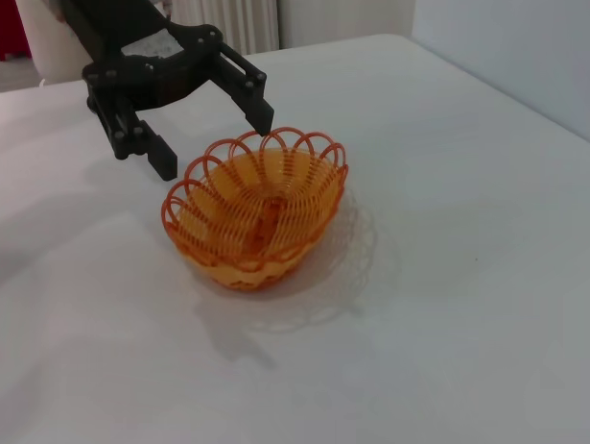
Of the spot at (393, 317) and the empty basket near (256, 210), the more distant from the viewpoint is the empty basket near (256, 210).
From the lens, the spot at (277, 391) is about 32.3 centimetres away.
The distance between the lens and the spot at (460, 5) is 68.2 centimetres.
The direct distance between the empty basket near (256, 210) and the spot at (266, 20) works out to 129.3 centimetres.
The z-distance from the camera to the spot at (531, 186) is 48.5 centimetres.
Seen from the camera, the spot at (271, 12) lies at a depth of 161.5 centimetres.
